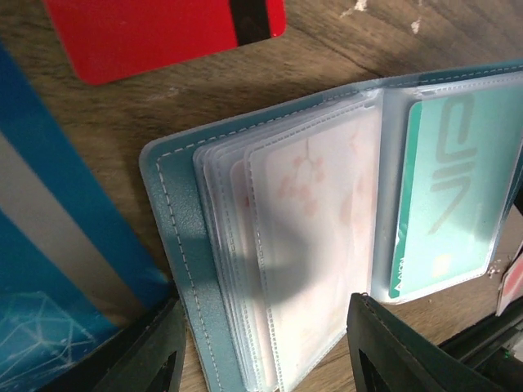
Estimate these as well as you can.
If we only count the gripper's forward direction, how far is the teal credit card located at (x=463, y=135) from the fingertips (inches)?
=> 1.6 in
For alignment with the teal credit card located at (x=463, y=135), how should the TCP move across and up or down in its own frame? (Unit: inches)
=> right by 2.8 in, up by 1.8 in
